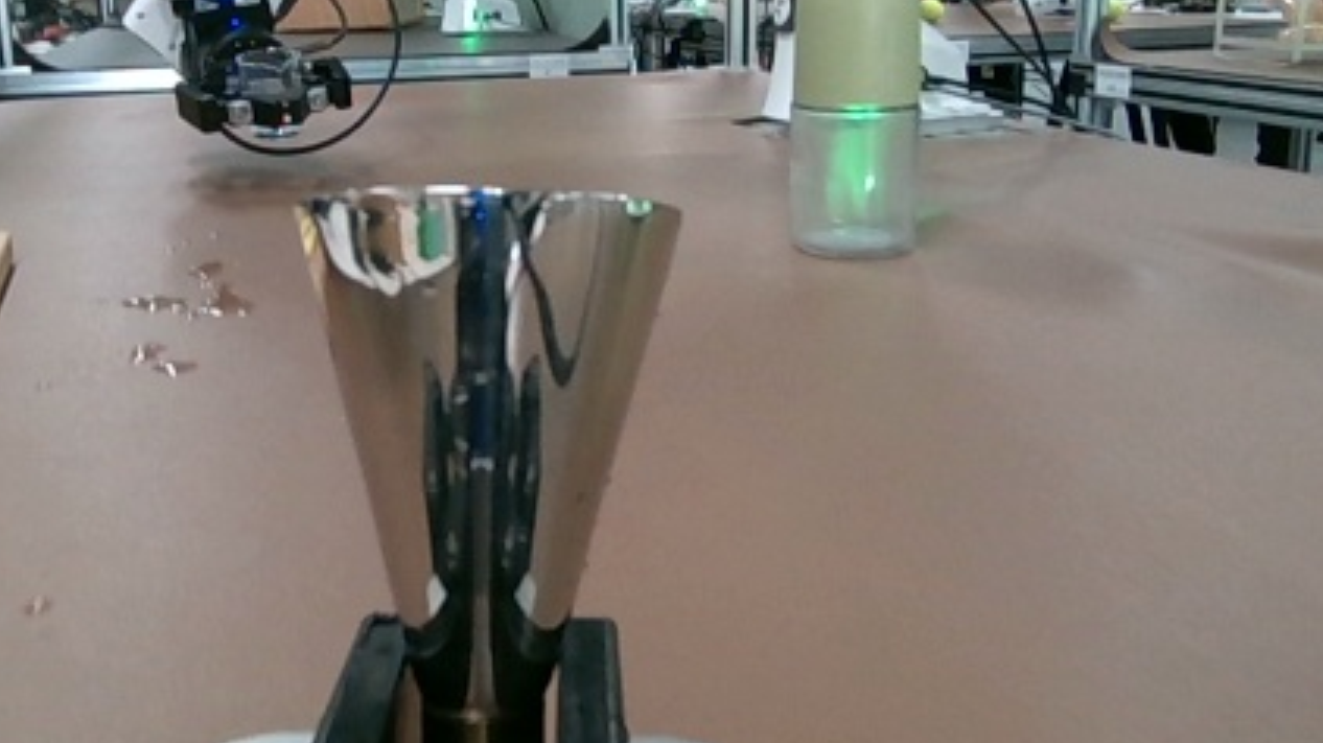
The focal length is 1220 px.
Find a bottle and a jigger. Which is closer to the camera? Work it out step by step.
Bottle: pixel (854, 114), depth: about 66.3 cm
Jigger: pixel (484, 311), depth: about 11.5 cm
Comparison: 11.5 < 66.3
Answer: jigger
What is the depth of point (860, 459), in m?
0.403
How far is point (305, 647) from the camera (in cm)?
29.9
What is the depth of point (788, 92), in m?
1.171
